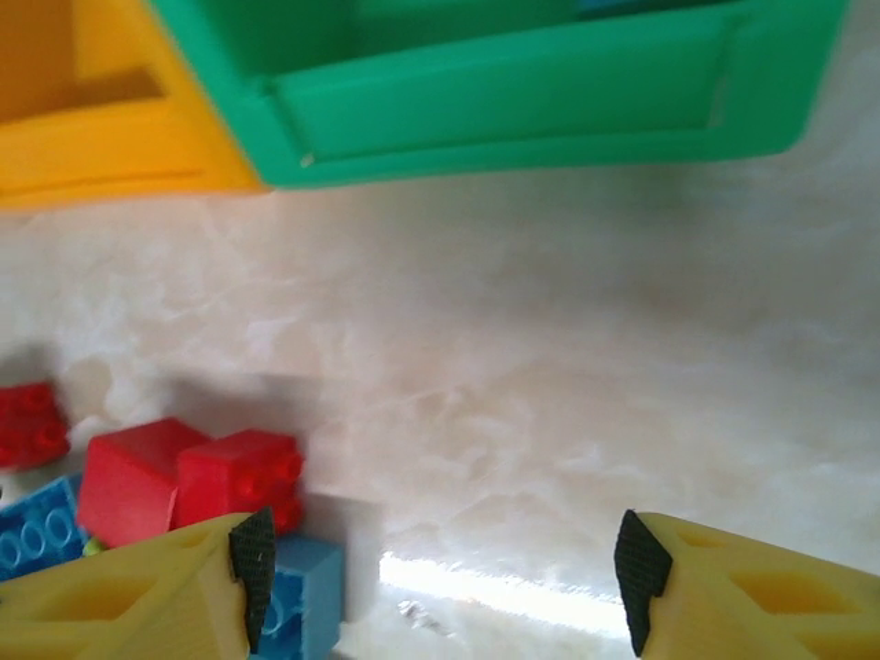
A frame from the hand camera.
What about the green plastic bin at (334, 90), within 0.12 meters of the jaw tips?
yes
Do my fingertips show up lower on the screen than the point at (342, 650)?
no
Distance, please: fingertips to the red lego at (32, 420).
0.203 meters
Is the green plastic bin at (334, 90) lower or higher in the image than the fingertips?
higher
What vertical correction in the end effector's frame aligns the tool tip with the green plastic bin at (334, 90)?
up: 0.070 meters
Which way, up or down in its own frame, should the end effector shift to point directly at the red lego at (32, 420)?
down
